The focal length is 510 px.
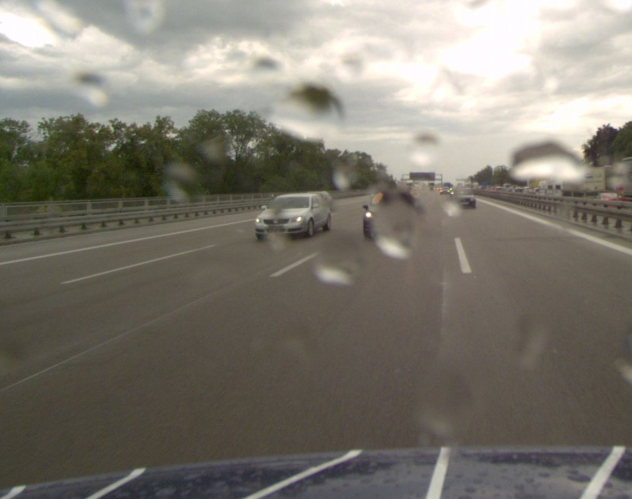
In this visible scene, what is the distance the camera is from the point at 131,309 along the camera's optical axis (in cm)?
852

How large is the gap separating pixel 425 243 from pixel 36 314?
9276 mm

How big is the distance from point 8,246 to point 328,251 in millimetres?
12671

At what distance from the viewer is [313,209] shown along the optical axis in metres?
18.4

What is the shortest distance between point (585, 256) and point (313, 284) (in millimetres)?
5993

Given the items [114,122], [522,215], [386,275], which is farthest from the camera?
[114,122]

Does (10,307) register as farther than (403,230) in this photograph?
No

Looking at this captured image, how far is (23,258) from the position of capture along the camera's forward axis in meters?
17.1

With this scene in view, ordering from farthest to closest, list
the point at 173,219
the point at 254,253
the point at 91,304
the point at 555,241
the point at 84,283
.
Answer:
the point at 173,219 → the point at 254,253 → the point at 555,241 → the point at 84,283 → the point at 91,304

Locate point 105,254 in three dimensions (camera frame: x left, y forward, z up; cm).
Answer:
(565, 1686, -2)

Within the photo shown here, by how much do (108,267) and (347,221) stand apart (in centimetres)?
1368

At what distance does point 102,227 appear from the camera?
27.4 metres

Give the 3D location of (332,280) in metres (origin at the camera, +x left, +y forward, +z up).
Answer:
(-0.43, 9.84, -0.55)

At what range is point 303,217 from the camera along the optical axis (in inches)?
680

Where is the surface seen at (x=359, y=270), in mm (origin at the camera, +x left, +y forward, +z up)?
(-1010, 10757, -410)

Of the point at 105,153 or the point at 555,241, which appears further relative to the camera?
the point at 105,153

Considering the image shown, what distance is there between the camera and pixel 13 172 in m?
42.0

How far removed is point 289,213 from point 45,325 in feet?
33.3

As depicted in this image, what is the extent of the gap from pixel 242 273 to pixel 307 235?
6229 mm

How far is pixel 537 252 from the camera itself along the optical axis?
11.3 metres

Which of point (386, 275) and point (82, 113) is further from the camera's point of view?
point (82, 113)

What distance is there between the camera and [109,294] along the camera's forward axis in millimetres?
10039

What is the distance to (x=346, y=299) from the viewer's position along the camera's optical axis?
26.2ft
